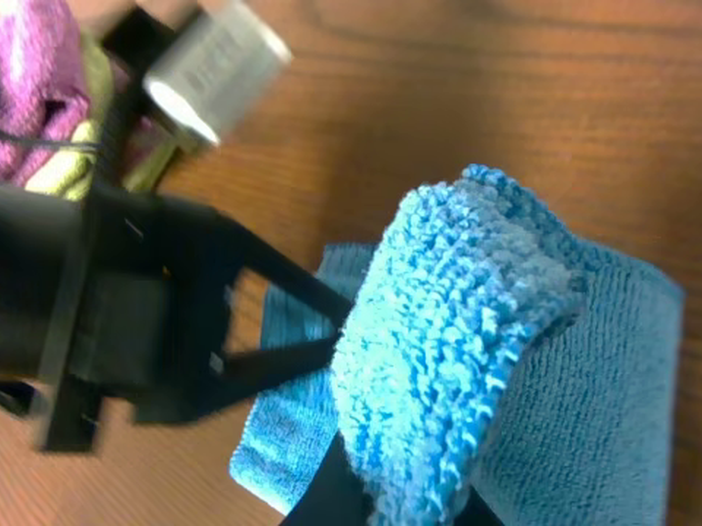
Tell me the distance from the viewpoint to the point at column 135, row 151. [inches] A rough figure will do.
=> 13 inches
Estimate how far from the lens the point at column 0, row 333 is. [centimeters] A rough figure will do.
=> 12 centimeters
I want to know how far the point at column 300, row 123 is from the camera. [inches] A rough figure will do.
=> 11 inches
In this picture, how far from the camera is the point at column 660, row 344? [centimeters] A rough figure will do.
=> 15 centimeters
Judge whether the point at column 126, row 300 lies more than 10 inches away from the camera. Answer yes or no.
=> no
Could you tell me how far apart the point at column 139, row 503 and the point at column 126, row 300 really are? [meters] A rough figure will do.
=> 0.22 meters
